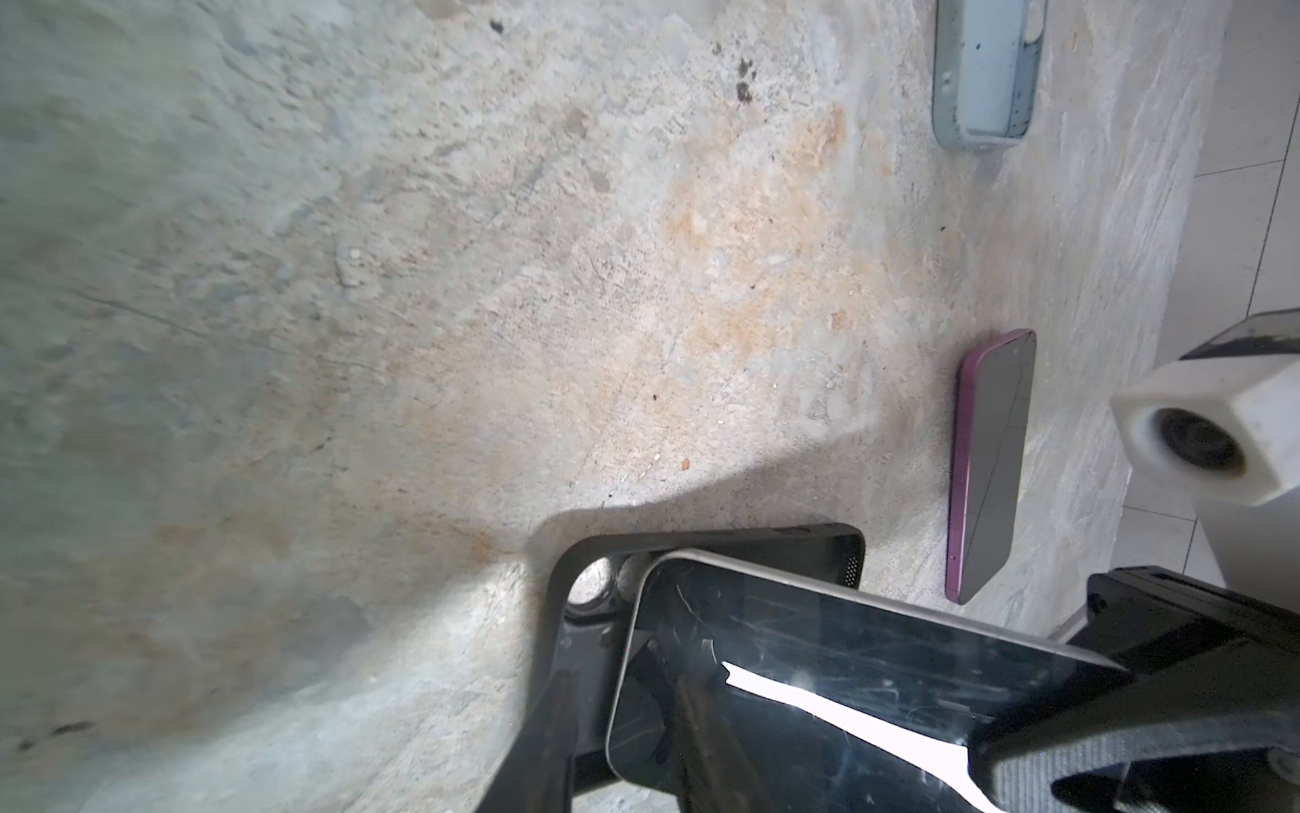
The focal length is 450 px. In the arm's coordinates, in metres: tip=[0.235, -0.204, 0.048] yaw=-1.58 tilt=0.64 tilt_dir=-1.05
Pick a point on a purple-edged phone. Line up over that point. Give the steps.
Purple-edged phone: at (995, 379)
Where the gripper would land: (547, 609)
Error right in the image: about 0.255 m
Error up in the image: about 0.052 m
Image right, in the arm's axes = (cos(yaw), sin(yaw)) = (cos(-1.58), sin(-1.58)) = (-0.009, -1.000)
Image up, in the arm's axes = (-sin(yaw), cos(yaw)) = (1.000, -0.009)
Move = error right * image right + error up * image up = 0.255 * (-0.009, -1.000) + 0.052 * (1.000, -0.009) = (0.050, -0.255) m
Target = tip + move = (0.235, -0.204) + (0.050, -0.255) = (0.285, -0.459) m
Length of the move = sqrt(0.050^2 + (-0.255)^2) = 0.260 m
Lined up already (within 0.02 m)? 0.260 >= 0.02, so no
